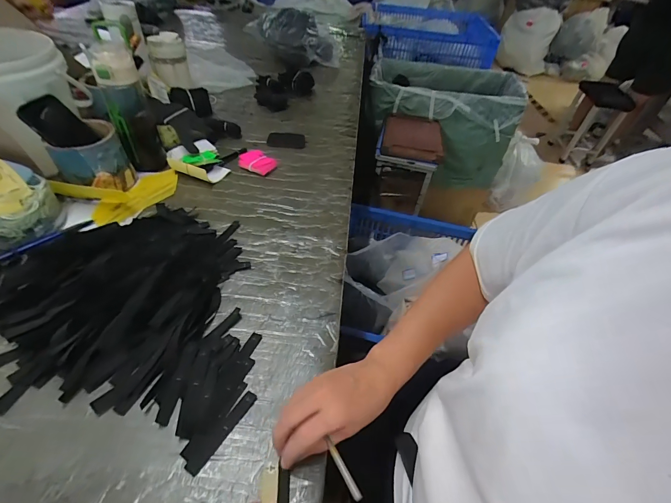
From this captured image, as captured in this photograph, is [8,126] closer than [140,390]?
No

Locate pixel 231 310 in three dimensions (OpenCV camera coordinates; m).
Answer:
(-0.144, 0.081, 0.458)

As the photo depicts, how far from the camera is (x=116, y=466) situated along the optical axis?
0.327 meters

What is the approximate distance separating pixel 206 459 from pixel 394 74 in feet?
5.505

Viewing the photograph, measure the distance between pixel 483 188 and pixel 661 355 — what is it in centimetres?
174.3

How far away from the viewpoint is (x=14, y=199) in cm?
47.8

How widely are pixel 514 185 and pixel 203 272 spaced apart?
1.803m

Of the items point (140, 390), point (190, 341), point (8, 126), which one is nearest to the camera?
point (140, 390)

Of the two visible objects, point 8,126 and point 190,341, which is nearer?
point 190,341

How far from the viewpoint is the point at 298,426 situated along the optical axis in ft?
1.035

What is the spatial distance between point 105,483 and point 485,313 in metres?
0.392

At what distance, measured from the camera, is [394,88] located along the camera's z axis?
1.385 m

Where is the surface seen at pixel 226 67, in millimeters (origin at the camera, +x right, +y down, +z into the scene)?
(-353, -595, 1071)

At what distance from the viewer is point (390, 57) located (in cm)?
158.1

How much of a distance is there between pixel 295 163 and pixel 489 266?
499mm

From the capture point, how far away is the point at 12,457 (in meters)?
0.327

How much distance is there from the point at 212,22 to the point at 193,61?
0.449 meters

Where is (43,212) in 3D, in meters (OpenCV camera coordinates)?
(-0.448, -0.060, 0.509)

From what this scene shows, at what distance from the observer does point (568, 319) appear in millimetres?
197

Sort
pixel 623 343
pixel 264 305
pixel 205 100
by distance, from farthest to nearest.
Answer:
1. pixel 205 100
2. pixel 264 305
3. pixel 623 343

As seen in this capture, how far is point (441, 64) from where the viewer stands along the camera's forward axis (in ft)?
5.465

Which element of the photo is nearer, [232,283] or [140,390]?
[140,390]

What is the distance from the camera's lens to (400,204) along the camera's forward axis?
53.76 inches
